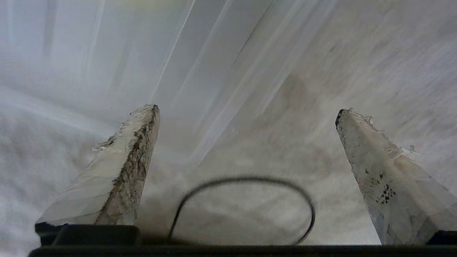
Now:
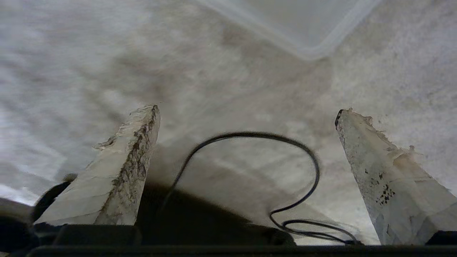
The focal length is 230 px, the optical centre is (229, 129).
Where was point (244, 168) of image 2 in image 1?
[237, 211]
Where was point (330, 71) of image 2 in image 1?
[298, 115]
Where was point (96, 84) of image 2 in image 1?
[78, 150]
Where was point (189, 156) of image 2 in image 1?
[180, 206]
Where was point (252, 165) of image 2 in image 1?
[245, 208]
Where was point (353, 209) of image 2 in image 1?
[360, 239]
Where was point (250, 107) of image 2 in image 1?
[229, 155]
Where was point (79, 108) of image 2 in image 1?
[64, 173]
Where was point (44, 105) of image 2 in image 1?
[30, 174]
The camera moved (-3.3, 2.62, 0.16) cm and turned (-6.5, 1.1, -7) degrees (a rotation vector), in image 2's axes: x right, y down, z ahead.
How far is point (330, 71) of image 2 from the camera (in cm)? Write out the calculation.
Same point in image 1: (298, 115)
Lens distortion: small
Without the rotation = (298, 115) rotated by (6.5, -1.1, 7) degrees = (297, 97)
Shift in x = 297 - 330 = -33 px
Pixels from centre = 297 - 229 = 68 px
Depth = (focal length * move right - pixels from centre * move ahead) / shift = (230 * (-3.3) - 68 * 0.16) / (-33) = (-759 - 10.88) / (-33) = -769.88 / (-33) = 23.3 cm
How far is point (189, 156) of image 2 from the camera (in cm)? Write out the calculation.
Same point in image 1: (180, 206)
Lens distortion: small
Without the rotation = (180, 206) rotated by (6.5, -1.1, 7) degrees = (170, 172)
Shift in x = 170 - 189 = -19 px
Pixels from centre = 170 - 229 = -59 px
Depth = (focal length * move right - pixels from centre * move ahead) / shift = (230 * (-3.3) - (-59) * 0.16) / (-19) = (-759 - (-9.44)) / (-19) = -749.56 / (-19) = 39.5 cm
